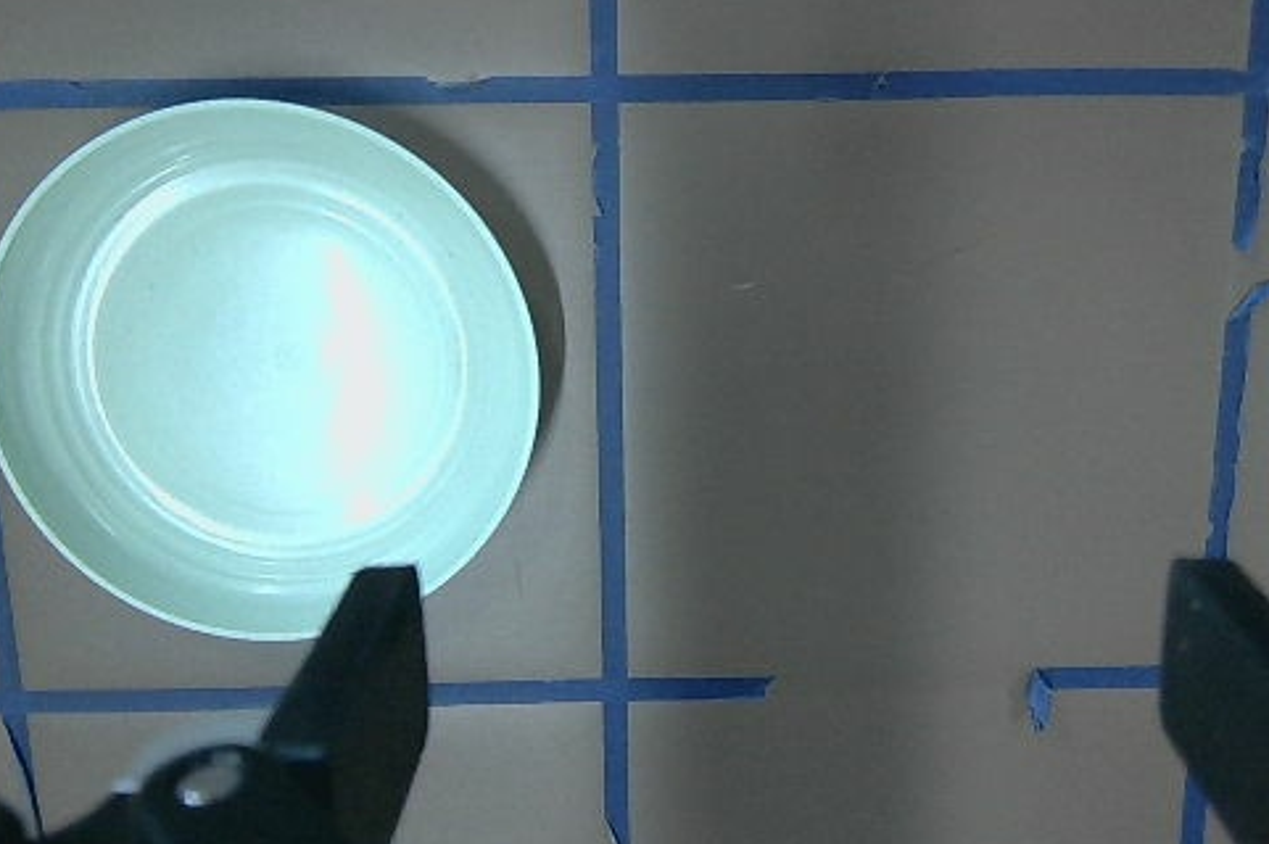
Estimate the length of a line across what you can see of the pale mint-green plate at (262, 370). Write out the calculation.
True span ≈ 19.8 cm
Opposite edges: (0, 464), (508, 265)
Apparent span = √((508 - 0)² + (464 - 265)²) = 546 px
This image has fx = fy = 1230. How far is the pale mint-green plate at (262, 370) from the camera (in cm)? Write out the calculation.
Depth = focal length · true span / apparent span = 1230 · 19.8 / 546 = 44.6 cm
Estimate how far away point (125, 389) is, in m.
0.459
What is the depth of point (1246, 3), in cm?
45.1
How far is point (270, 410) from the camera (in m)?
0.464
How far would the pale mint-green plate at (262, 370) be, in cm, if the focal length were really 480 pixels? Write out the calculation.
Depth = focal length · true span / apparent span = 480 · 19.8 / 546 = 17.4 cm
